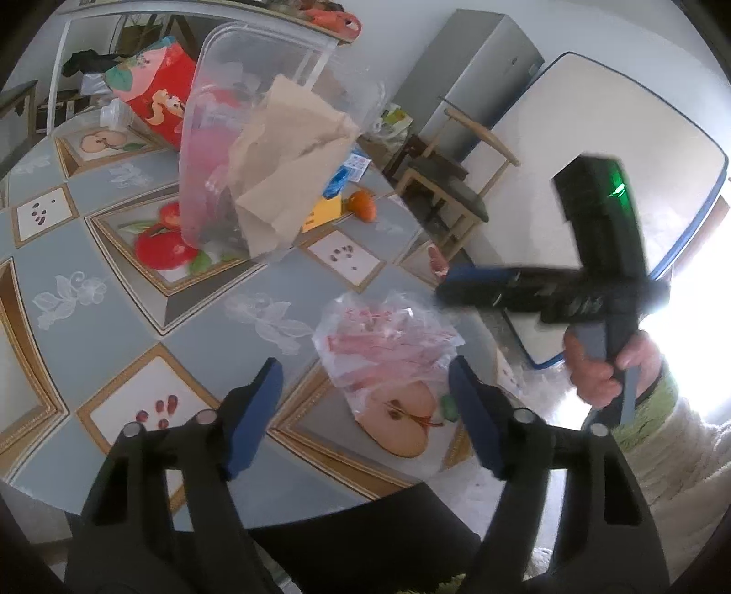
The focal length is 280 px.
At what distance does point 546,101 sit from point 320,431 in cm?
219.3

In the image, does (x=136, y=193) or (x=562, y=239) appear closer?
(x=136, y=193)

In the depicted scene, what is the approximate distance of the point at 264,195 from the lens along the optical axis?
0.14 m

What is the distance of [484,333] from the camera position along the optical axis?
280 mm

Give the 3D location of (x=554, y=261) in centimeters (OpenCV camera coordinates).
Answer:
(101.4, -16.3, 127.2)

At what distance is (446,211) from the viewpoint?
188.6cm

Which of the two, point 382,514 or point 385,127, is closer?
point 382,514

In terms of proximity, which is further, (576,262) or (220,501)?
(576,262)

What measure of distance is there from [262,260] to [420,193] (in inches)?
74.14

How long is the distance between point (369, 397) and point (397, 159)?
5.700ft

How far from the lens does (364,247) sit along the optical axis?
0.28 metres

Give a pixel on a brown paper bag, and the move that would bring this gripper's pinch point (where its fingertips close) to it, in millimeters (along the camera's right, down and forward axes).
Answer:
(274, 151), offset (-49, -109, -1)

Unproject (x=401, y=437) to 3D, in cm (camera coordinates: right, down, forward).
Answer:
(2.2, 9.3, 16.1)

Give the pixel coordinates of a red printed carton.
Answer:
(158, 105)

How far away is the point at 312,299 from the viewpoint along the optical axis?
20.4 cm

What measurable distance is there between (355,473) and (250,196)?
0.538 ft

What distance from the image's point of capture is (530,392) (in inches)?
44.55

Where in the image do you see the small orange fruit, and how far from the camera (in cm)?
(363, 206), 31.6 cm

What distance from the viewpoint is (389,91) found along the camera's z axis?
1926mm

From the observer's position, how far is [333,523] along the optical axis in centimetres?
10.5

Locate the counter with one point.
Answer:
(114,329)
